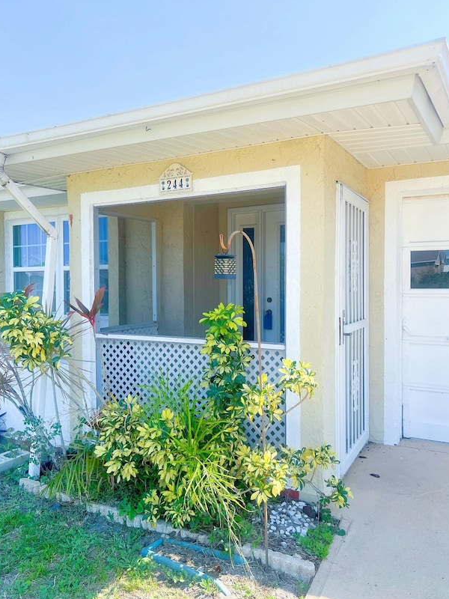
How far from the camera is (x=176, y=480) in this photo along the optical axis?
3.41 metres

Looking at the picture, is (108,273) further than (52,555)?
Yes

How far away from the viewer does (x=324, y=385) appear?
149 inches

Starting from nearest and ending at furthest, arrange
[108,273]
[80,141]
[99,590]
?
1. [99,590]
2. [80,141]
3. [108,273]

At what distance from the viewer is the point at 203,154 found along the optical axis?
4.24m

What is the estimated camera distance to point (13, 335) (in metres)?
3.83

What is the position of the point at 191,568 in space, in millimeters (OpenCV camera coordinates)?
(-216, 1741, 3004)

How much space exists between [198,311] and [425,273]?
323cm

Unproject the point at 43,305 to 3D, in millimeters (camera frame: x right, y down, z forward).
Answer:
(-2030, 62, 5123)

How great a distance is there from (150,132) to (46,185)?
95.8 inches

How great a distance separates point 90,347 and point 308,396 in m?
2.52

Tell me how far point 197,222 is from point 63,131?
3188 mm

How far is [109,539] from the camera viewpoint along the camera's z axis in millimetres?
3427

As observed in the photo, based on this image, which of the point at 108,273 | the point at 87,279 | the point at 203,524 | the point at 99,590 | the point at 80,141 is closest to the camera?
the point at 99,590

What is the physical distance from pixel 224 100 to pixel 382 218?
2.54 m

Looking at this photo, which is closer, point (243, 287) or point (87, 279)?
point (87, 279)

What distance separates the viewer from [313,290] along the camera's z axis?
12.3ft

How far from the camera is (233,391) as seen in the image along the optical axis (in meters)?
3.50

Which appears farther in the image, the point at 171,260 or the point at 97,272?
the point at 171,260

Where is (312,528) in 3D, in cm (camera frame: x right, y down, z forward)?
(64, 166, 337)

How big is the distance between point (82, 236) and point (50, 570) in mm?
3165

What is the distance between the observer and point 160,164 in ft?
14.8

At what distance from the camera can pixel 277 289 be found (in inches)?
276
